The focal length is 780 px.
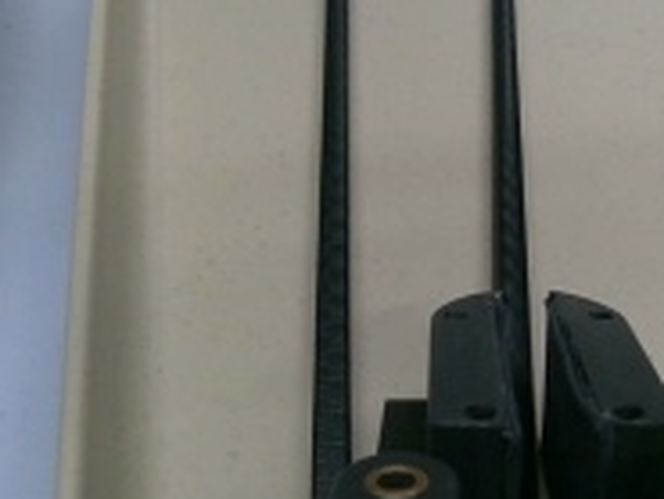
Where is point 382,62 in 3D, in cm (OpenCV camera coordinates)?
(1.1, -3.7, 15.9)

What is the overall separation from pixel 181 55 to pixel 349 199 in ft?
0.164

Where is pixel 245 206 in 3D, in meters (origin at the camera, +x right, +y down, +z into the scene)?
(-0.014, -0.007, 0.137)

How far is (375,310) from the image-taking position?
0.403 feet

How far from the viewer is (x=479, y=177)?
139 millimetres

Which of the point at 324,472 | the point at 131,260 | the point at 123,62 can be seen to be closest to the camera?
the point at 324,472

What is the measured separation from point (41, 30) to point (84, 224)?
0.226 ft

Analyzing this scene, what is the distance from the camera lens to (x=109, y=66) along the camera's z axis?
14.7 centimetres

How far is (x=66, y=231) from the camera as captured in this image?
139mm

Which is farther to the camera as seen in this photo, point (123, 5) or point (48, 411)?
point (123, 5)

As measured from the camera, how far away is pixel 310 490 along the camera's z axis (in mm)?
105

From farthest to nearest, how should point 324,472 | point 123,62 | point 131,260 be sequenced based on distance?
point 123,62 → point 131,260 → point 324,472

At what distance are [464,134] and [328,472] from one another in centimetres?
7.1

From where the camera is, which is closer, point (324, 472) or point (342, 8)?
point (324, 472)

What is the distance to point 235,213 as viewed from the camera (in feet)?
0.447

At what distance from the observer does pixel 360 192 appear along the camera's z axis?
0.454 feet

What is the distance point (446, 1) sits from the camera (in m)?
0.170

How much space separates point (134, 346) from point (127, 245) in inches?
0.71

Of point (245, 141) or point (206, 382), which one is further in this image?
point (245, 141)

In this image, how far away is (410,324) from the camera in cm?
12.1

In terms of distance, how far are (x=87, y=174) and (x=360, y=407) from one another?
2.17 inches

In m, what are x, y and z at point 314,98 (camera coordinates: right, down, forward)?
(-0.003, -0.028, 0.153)

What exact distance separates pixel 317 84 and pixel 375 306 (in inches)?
2.09
